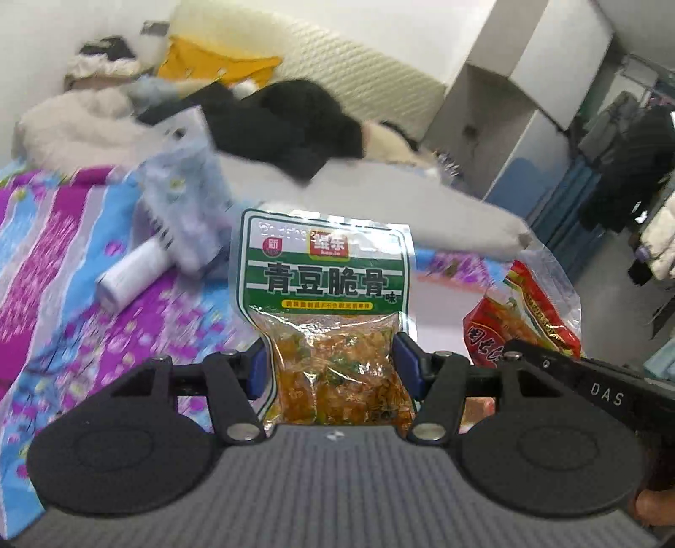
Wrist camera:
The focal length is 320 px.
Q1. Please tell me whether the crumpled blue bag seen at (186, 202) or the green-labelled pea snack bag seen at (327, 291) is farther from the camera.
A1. That would be the crumpled blue bag.

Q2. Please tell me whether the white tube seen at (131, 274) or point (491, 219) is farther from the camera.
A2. That would be point (491, 219).

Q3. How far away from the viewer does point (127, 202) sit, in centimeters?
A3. I'd estimate 47.9 cm.

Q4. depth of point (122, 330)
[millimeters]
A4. Roughly 351 mm from the viewpoint.

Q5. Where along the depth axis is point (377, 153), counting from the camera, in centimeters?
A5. Point (377, 153) sits about 125.7 cm away.

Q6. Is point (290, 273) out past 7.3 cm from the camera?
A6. Yes

